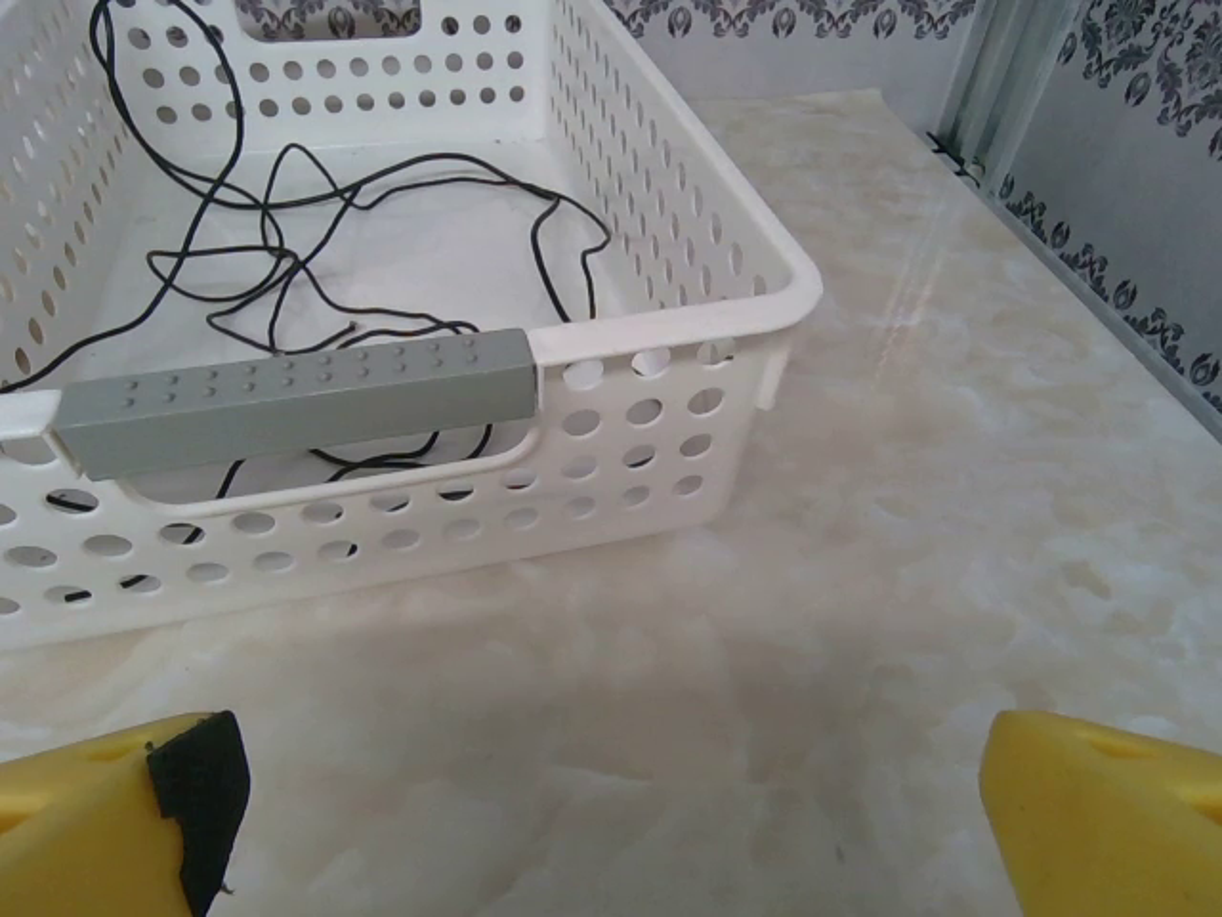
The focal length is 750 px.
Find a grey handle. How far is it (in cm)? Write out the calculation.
Location: (287, 392)
Edge pixels: (261, 359), (274, 454)
Apparent size = √((274 − 261)² + (454 − 359)²) = 96 px
Real size ≈ 1.7 cm
Depth = focal length × real size ÷ apparent size = 750 × 1.7 ÷ 96 = 13.3 cm
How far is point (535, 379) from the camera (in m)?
0.138
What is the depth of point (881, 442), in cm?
24.5
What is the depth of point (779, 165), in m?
0.385
